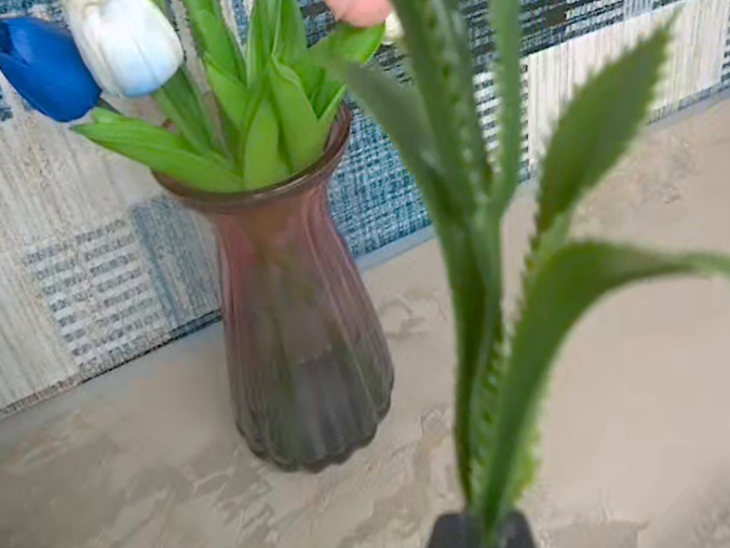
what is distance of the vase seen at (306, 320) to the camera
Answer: It's 42.1 cm away.
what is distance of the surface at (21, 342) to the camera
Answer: It's 56.5 cm away.
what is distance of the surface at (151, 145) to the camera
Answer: It's 33.9 cm away.
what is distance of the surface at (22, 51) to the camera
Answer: It's 30.0 cm away.
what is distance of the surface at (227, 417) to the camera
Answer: It's 53.6 cm away.
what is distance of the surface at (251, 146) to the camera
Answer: It's 35.1 cm away.
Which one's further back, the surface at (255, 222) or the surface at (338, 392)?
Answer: The surface at (338, 392) lies farther out.
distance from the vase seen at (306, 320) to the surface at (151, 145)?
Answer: 12.9 cm or so.
